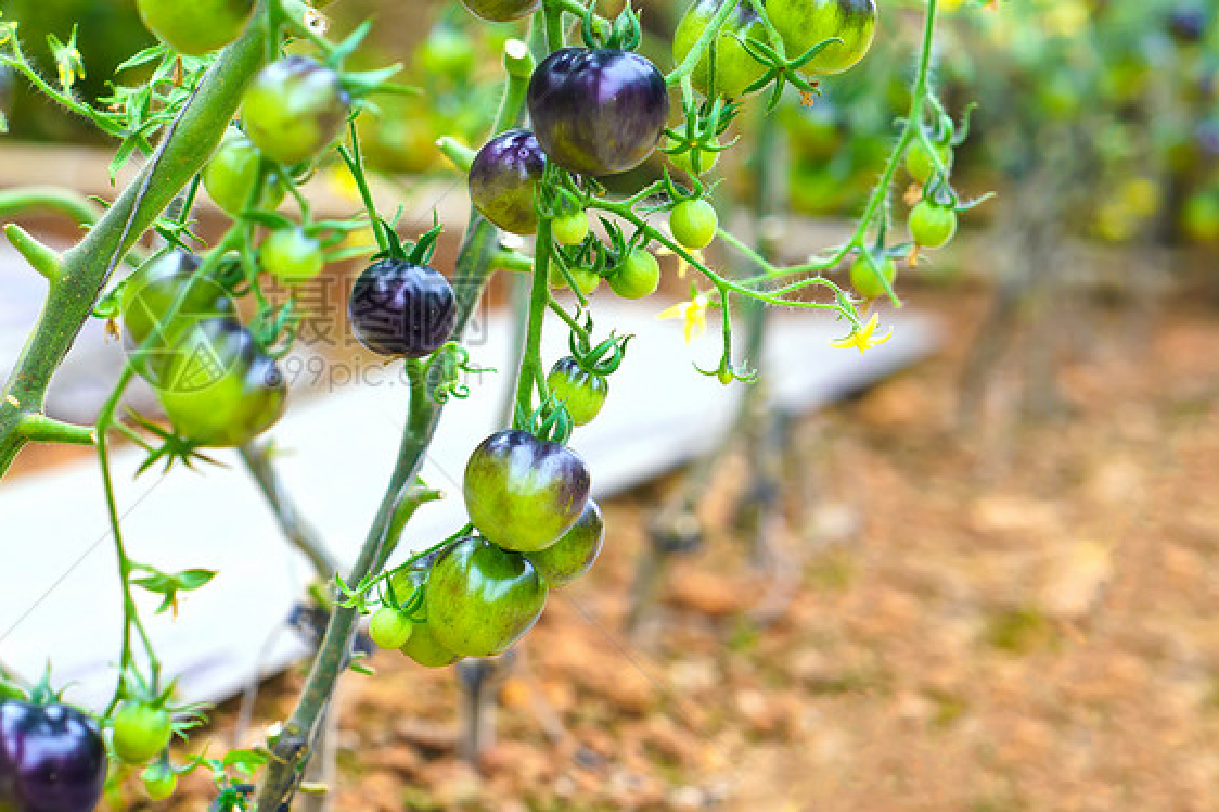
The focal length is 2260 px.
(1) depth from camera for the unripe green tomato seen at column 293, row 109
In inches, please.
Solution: 17.6 inches
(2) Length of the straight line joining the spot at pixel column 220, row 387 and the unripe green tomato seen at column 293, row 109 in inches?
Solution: 2.3 inches
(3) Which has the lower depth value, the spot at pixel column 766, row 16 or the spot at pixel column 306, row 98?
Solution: The spot at pixel column 306, row 98
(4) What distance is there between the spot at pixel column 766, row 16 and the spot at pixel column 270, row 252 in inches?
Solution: 7.1 inches
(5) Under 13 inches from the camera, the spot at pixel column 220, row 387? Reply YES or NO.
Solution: NO
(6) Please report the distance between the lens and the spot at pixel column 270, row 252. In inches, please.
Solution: 17.9 inches
